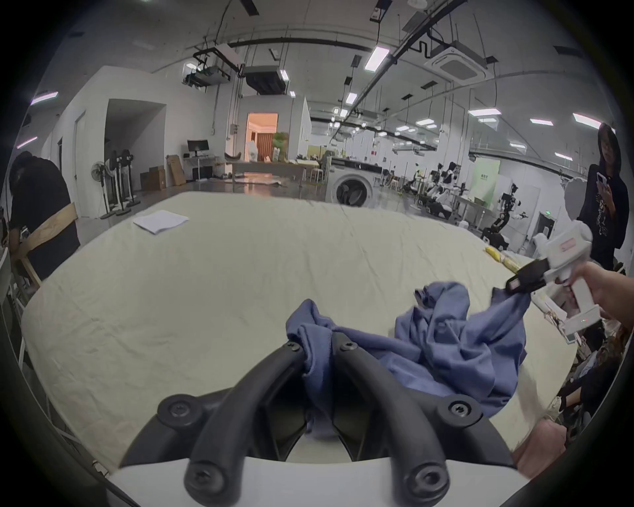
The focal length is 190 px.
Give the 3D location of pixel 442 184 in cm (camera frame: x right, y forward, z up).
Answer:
(345.9, 421.2, 194.0)

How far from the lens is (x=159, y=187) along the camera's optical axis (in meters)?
3.513

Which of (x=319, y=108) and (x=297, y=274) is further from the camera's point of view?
(x=319, y=108)

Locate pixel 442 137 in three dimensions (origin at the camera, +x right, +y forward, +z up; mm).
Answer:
(4788, 5169, 4451)

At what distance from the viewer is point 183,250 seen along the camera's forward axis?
15.66 inches

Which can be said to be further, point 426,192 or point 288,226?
point 426,192

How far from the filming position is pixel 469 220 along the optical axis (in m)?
4.637

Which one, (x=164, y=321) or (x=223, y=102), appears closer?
(x=164, y=321)

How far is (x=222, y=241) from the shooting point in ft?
1.546

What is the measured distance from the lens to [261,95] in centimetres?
487.0

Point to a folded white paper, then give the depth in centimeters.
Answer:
(161, 221), 50.4 centimeters

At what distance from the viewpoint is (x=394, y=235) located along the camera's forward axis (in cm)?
69.2

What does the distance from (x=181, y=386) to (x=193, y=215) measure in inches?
24.72

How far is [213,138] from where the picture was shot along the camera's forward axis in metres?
4.881

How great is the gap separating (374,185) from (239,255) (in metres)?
1.900

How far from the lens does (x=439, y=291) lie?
1.107ft

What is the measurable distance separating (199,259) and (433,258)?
691 mm

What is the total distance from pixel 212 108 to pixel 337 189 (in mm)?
6135
